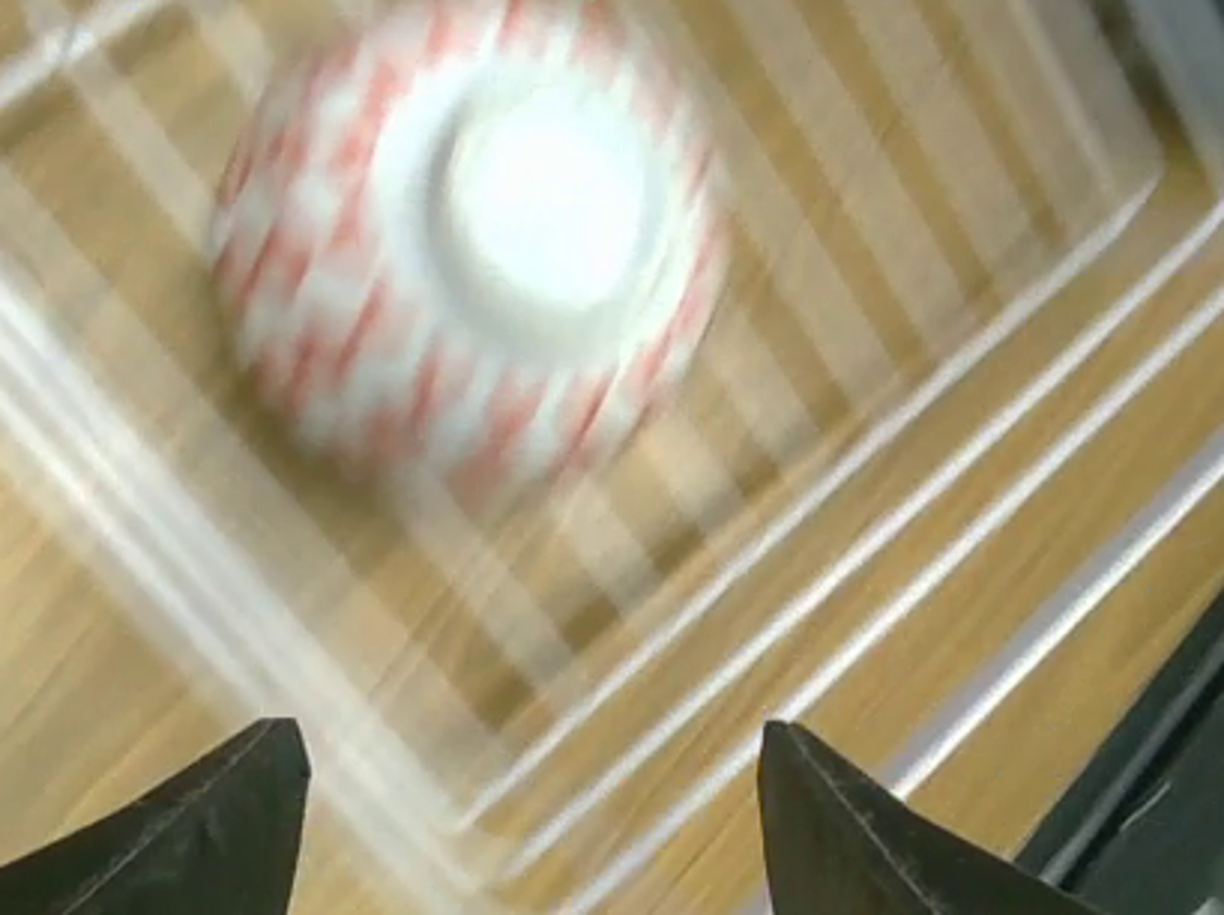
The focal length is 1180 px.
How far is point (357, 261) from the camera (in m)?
0.22
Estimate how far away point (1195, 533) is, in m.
0.40
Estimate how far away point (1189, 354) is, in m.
0.39
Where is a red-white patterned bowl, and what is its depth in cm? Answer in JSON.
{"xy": [468, 234], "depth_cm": 22.4}
